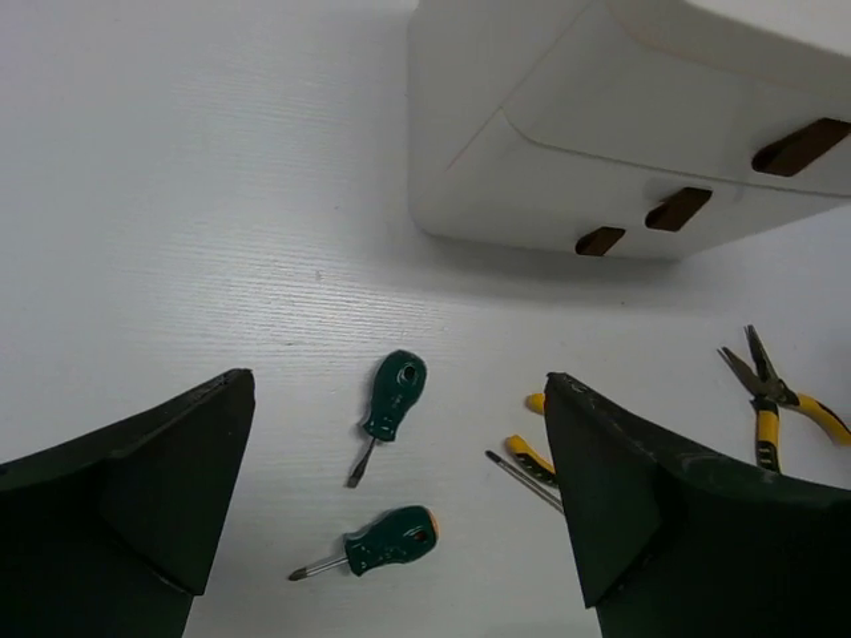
<question>Vector, fingertips to the green handle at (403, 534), camera axes x right, y down, z forward, millimeters.</question>
<answer>[-2, 118, 183]</answer>
